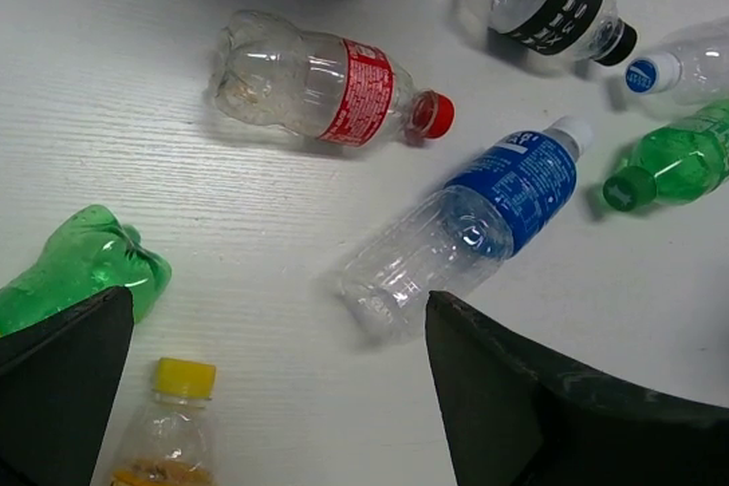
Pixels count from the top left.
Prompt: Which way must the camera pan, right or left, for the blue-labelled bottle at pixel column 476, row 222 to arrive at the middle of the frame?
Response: Right.

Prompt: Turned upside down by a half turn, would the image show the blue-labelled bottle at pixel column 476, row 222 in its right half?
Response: No.

